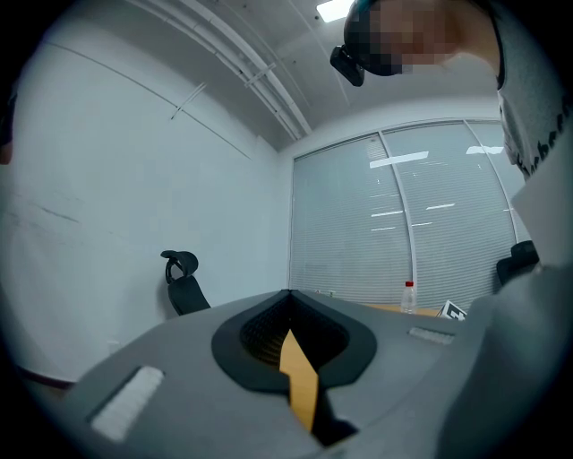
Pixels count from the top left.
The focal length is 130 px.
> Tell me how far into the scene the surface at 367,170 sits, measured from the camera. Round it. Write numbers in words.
one hundred nine centimetres
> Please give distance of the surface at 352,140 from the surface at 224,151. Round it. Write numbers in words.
one hundred thirty-one centimetres
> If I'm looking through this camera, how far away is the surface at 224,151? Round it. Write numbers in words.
one hundred eight centimetres
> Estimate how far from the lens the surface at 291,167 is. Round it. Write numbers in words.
one hundred fifty-nine centimetres
